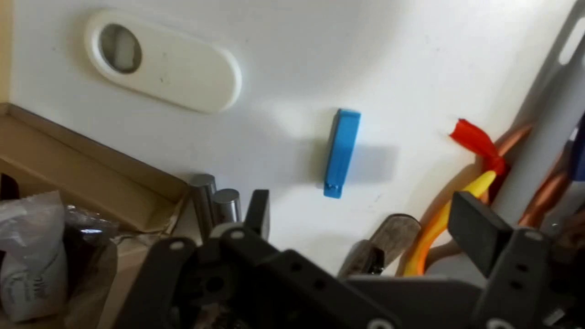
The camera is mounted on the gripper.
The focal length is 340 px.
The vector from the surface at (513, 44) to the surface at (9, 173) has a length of 32.7 cm.
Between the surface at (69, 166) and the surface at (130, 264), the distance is 8.3 cm.
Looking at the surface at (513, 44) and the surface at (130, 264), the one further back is the surface at (130, 264).
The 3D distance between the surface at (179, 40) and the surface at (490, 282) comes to 20.1 cm.
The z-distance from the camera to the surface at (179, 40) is 20.6 cm.
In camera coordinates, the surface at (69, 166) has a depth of 23.9 cm.
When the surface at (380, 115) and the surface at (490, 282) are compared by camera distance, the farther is the surface at (380, 115).
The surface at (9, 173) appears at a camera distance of 22.6 cm.
